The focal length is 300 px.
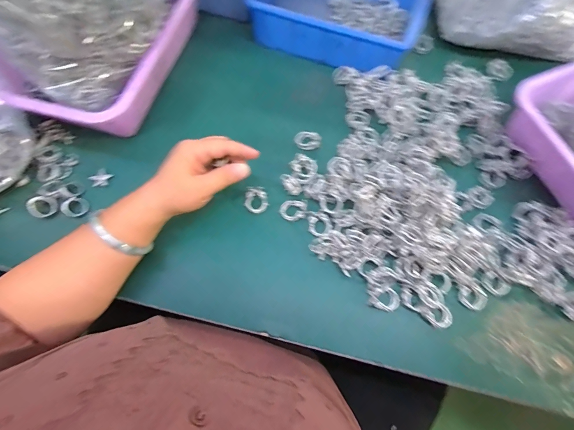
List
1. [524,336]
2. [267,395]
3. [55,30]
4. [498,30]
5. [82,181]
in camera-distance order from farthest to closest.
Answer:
1. [498,30]
2. [82,181]
3. [524,336]
4. [55,30]
5. [267,395]

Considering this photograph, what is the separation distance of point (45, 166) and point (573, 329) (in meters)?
0.669

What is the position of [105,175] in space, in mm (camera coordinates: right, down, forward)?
(-237, -52, 386)

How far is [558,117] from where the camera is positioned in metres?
0.384

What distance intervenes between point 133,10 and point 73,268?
0.903 feet

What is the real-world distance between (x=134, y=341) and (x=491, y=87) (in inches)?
21.40

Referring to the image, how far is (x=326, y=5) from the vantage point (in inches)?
19.91

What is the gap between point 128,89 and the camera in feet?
1.112

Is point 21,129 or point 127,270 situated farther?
point 21,129

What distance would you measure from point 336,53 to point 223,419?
18.55 inches

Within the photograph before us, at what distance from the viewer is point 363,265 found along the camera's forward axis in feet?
1.143

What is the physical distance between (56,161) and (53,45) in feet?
0.485

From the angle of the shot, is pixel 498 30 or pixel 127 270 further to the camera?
pixel 498 30

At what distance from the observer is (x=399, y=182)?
359 millimetres

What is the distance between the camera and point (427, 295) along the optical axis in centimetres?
32.6

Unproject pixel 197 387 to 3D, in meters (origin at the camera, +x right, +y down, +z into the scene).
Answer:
(-0.065, 0.127, 0.219)

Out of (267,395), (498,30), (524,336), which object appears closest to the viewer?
(267,395)

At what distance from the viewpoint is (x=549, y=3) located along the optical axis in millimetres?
410

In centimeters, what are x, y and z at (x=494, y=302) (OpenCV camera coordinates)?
(24.1, 10.1, 34.3)

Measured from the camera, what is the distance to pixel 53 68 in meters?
0.338

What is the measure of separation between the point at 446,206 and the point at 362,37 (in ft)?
0.852

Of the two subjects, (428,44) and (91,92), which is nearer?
(91,92)

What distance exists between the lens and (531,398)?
0.308 meters
